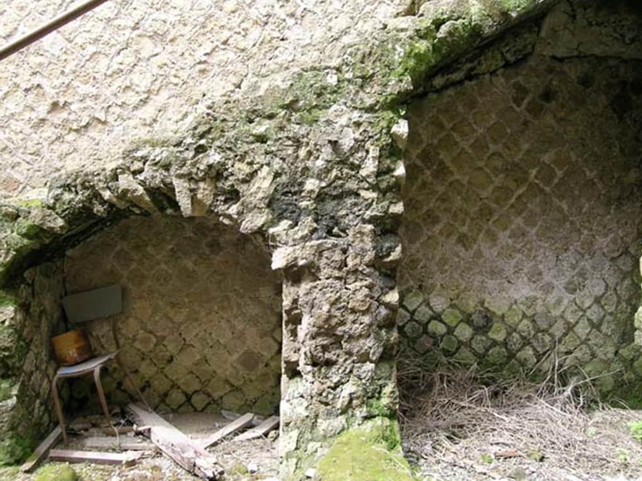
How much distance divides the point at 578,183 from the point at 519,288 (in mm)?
799

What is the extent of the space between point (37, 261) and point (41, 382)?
0.76 m

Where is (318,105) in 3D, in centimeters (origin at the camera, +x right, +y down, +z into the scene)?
(-1, -67, 278)

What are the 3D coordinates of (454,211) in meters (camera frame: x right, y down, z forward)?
(0.89, -0.19, 3.73)

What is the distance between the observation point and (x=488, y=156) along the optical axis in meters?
3.71

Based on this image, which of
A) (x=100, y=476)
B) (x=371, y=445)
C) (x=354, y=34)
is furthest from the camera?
(x=354, y=34)

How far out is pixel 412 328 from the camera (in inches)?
148

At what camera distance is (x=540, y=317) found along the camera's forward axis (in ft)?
12.3

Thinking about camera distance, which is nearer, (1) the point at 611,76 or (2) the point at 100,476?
(2) the point at 100,476

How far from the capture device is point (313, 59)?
10.2 ft

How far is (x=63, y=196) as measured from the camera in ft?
9.97

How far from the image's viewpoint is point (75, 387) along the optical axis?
3846 millimetres

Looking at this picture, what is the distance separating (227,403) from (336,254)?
1.63m

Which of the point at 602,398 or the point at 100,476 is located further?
the point at 602,398

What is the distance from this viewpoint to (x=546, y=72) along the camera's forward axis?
369 centimetres

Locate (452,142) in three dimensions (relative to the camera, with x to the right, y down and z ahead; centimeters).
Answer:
(87, -65, 369)

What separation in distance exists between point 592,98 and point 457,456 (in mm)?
2463

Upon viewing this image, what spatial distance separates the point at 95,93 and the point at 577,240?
347 cm

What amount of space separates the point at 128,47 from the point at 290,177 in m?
1.94

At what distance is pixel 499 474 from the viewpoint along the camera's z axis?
278 centimetres

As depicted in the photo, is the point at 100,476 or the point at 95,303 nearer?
the point at 100,476

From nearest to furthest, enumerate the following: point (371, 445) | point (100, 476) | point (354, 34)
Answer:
point (371, 445)
point (100, 476)
point (354, 34)

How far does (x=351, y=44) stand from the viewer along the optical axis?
2801 mm
